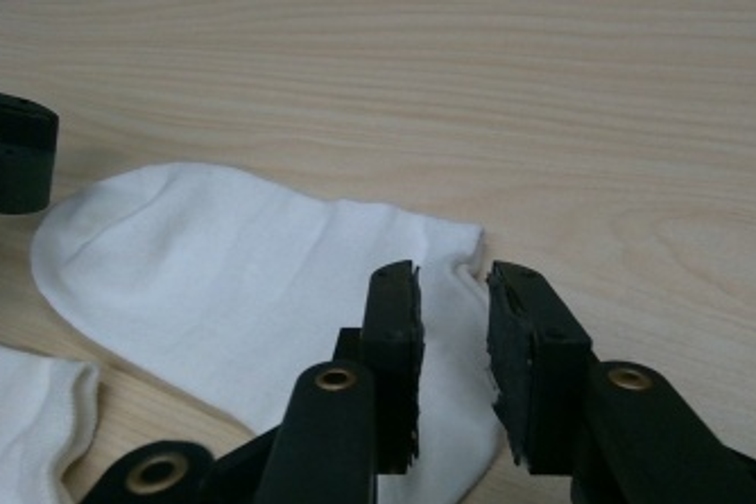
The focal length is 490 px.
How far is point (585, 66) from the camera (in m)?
0.202
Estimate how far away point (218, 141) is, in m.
0.215
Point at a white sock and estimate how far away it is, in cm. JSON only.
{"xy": [204, 267], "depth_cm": 17.7}
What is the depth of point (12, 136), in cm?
17.1
